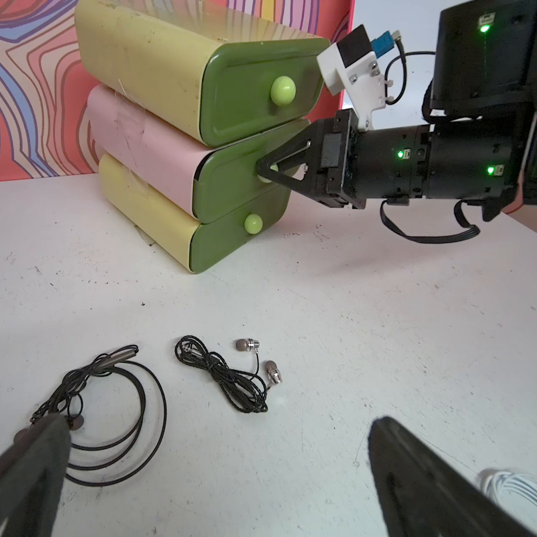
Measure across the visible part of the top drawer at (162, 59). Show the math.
Physical size ≈ 26.1 cm
Edges: (78, 34), (313, 105)
Size in pixels = √((313 - 78)² + (105 - 34)²) = 245 px
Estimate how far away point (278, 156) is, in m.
0.316
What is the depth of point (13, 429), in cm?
23.5
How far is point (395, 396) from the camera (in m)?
0.290
